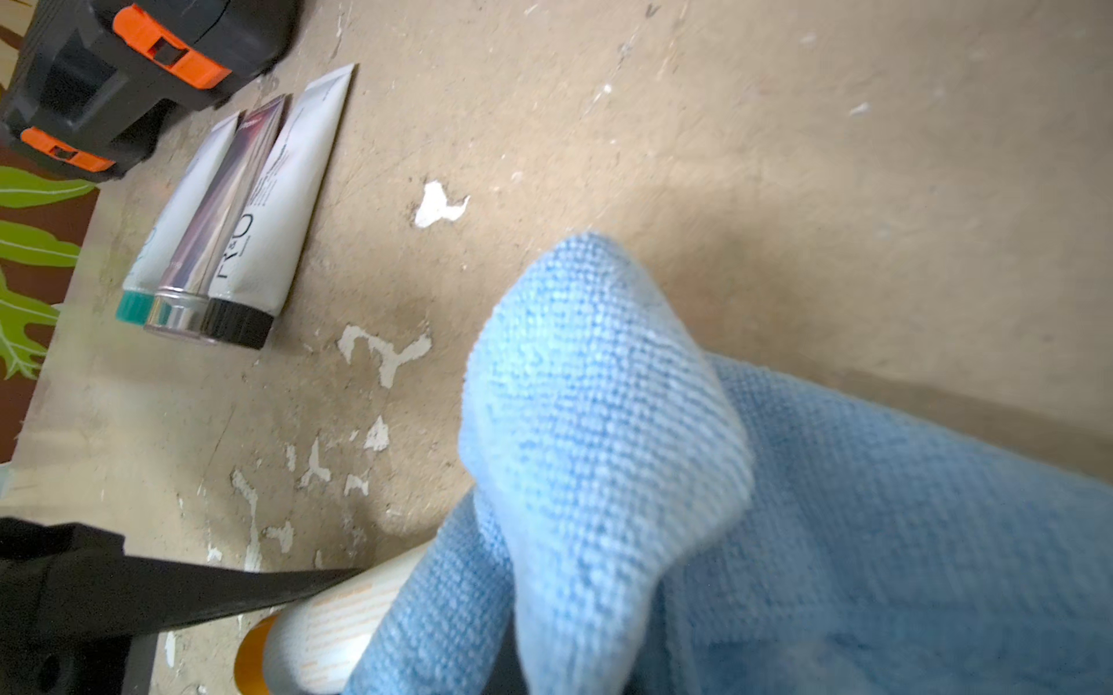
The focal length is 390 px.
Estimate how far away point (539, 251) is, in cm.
14.5
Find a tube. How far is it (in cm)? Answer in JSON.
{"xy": [253, 281], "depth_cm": 19.8}
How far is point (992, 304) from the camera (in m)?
0.086
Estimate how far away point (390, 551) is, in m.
0.155
